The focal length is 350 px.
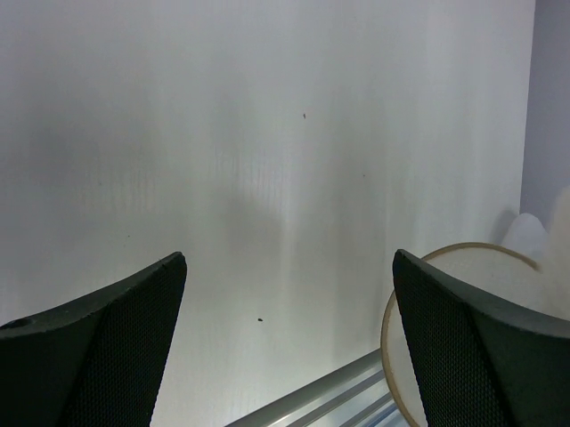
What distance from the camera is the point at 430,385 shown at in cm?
10.9

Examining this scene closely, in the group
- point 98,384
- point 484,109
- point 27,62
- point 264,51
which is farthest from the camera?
point 484,109

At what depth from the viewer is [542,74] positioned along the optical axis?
0.654 metres

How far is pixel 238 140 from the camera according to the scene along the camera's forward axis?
215mm

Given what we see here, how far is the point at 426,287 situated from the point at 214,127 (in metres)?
0.147

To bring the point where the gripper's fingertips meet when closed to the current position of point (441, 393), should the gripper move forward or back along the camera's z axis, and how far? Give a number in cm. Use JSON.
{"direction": "back", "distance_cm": 4.8}

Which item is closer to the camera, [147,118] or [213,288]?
[147,118]

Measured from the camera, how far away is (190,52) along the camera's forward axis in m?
0.191

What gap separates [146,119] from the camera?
0.177 m

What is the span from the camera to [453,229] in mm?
441

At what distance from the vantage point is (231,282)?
0.219 metres

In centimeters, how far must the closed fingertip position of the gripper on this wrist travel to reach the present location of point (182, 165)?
8.5

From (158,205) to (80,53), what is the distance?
0.077 m

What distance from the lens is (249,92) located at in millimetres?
219

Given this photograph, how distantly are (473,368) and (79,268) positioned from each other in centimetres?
16.3

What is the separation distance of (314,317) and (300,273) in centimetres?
4.1

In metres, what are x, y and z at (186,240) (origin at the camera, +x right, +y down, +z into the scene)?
(-0.058, 0.014, 0.197)

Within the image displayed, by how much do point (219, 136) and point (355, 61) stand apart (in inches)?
5.86

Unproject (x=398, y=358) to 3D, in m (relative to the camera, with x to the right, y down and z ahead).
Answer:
(0.081, 0.107, 0.257)

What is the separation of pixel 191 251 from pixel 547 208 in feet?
2.349

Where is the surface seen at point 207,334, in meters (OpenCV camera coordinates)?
(-0.050, 0.073, 0.211)

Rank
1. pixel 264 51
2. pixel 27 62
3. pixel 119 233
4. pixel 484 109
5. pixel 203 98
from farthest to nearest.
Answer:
pixel 484 109
pixel 264 51
pixel 203 98
pixel 119 233
pixel 27 62

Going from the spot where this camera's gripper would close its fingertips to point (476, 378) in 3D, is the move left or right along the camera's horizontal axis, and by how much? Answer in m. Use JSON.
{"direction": "right", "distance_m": 0.046}

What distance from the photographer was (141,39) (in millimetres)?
173

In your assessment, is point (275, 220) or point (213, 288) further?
point (275, 220)

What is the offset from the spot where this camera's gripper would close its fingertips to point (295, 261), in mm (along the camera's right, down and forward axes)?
(6, 15, 107)

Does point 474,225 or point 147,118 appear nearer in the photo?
point 147,118
